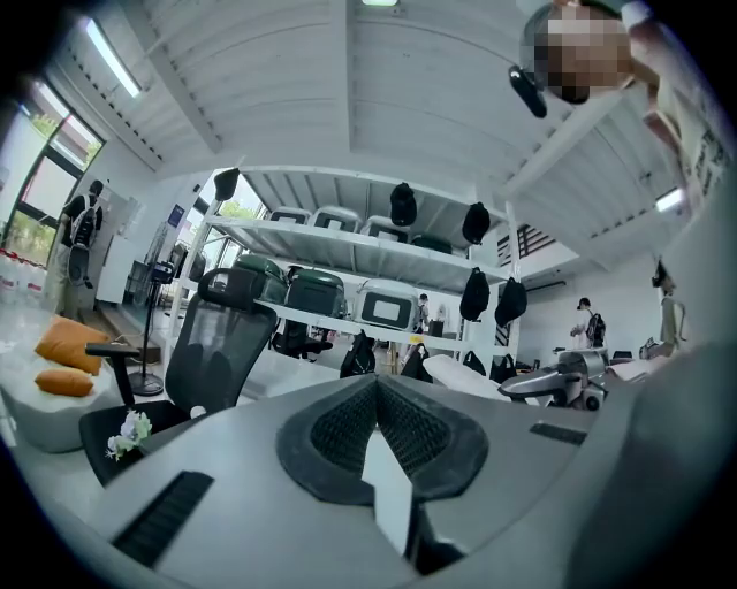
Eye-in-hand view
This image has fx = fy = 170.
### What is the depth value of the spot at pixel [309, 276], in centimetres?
approx. 88.4 cm

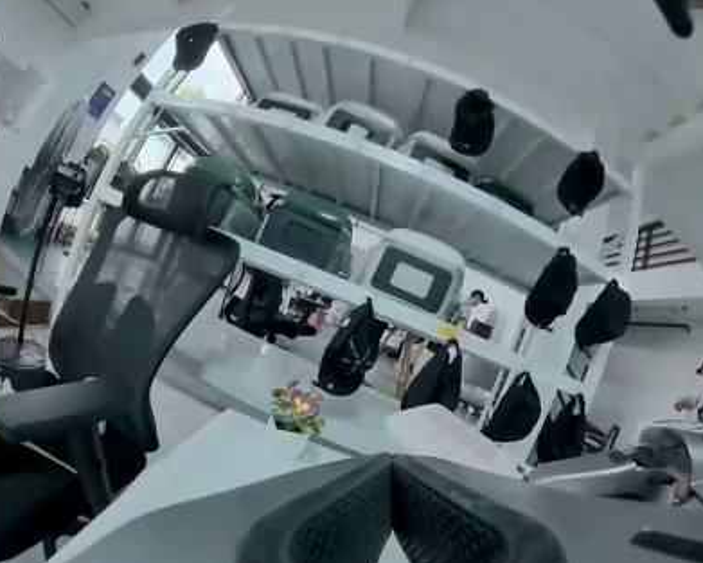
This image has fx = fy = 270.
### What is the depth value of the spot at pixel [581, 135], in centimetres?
approx. 133.6 cm

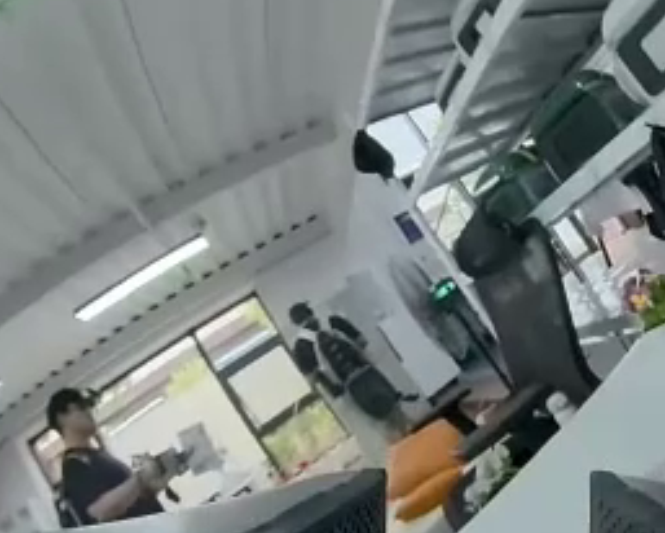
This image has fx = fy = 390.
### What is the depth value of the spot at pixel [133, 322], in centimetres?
approx. 469.6 cm

